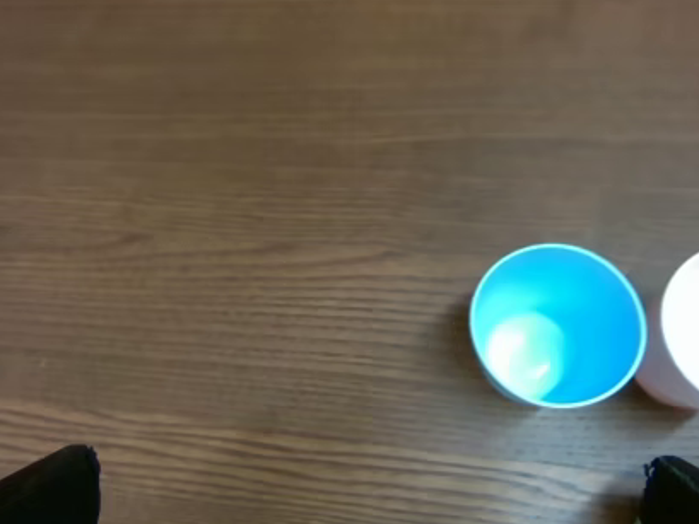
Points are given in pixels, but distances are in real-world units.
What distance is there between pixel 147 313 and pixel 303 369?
116mm

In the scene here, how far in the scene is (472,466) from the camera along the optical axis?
12.20 inches

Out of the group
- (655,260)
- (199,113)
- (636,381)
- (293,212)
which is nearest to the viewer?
(636,381)

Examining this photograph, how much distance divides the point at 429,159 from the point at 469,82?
0.07 meters

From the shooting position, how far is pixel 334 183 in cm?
38.8

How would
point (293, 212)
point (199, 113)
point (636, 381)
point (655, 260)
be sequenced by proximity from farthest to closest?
point (199, 113), point (293, 212), point (655, 260), point (636, 381)

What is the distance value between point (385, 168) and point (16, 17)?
1.194 feet

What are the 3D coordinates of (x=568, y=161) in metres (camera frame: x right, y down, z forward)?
(0.146, -0.067, 0.364)

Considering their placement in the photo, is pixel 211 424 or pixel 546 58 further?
pixel 546 58

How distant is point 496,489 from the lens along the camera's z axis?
303mm

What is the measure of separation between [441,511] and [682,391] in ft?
0.47

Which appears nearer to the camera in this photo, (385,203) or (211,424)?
(211,424)

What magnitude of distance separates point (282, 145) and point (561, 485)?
0.939ft

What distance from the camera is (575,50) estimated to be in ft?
1.29

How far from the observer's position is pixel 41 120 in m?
0.45

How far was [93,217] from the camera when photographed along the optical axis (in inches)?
16.18

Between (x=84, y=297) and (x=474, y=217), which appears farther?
(x=84, y=297)

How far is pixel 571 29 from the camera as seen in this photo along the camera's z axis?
15.75 inches

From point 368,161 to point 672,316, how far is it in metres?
0.22

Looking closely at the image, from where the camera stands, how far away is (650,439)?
0.30 m

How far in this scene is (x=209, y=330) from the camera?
0.36 metres

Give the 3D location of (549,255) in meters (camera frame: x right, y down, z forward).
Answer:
(0.097, -0.003, 0.263)

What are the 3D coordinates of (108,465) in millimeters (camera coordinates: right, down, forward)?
(-149, 126, 345)
